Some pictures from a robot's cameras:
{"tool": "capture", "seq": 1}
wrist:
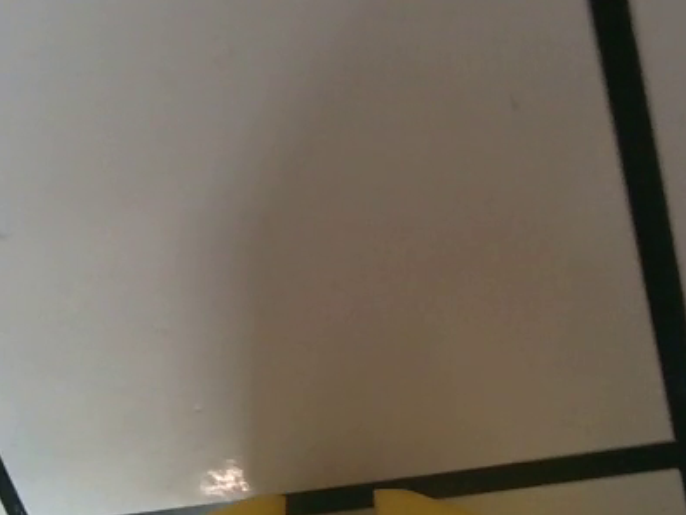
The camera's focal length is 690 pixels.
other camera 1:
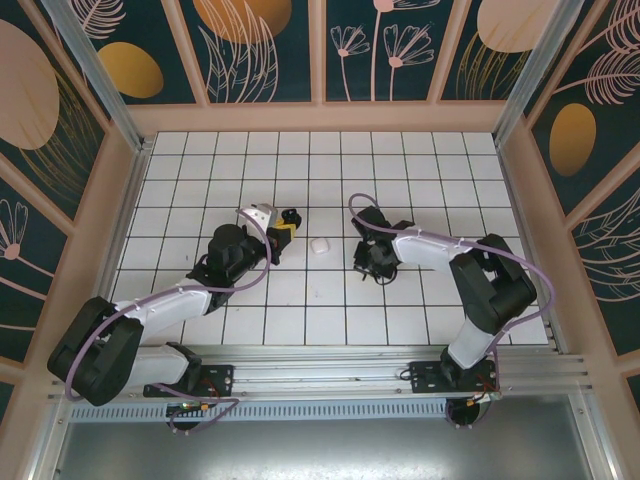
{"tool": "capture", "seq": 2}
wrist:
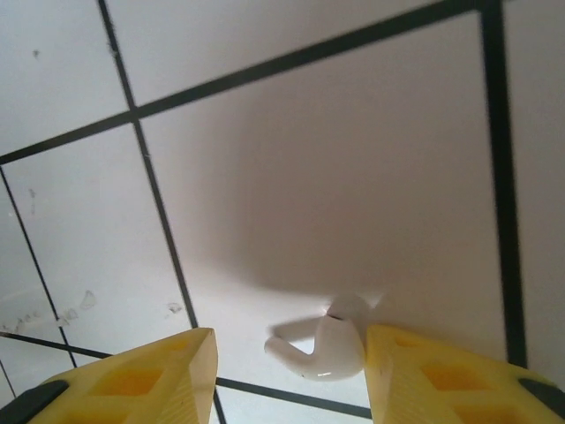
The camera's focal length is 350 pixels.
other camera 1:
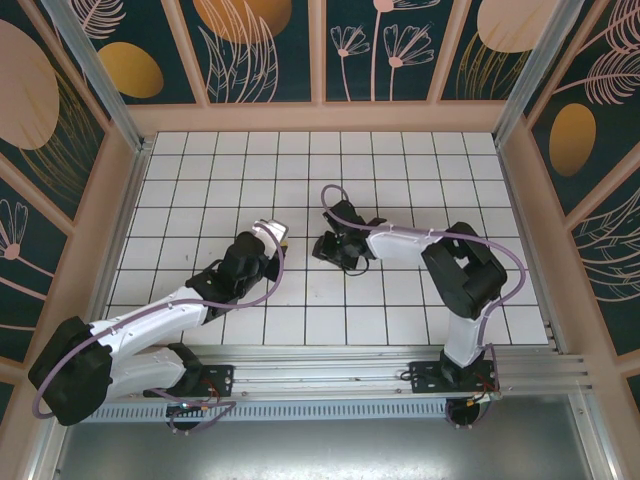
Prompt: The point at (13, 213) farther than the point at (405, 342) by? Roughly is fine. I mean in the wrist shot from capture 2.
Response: around 9 cm

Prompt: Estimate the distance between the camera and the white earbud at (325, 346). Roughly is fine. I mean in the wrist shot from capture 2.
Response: around 10 cm

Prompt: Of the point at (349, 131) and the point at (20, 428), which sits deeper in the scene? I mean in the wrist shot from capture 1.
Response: the point at (20, 428)

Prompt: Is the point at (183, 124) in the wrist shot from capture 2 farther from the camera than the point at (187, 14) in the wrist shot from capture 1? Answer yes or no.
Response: yes

